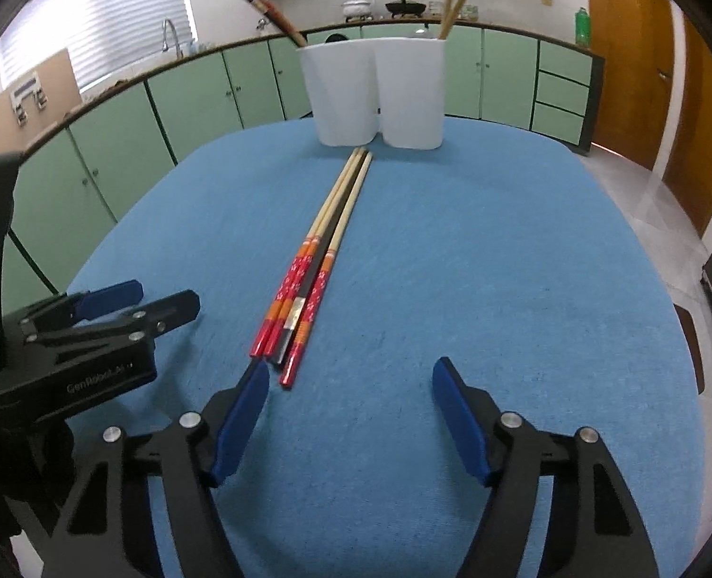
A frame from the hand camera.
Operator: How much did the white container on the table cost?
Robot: I can't tell its price from the photo.
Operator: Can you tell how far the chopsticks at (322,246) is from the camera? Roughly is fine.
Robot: 18 cm
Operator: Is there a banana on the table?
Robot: No, there isn't.
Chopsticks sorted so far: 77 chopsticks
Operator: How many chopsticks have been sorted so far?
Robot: 77 chopsticks.
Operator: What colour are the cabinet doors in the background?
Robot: Light green.
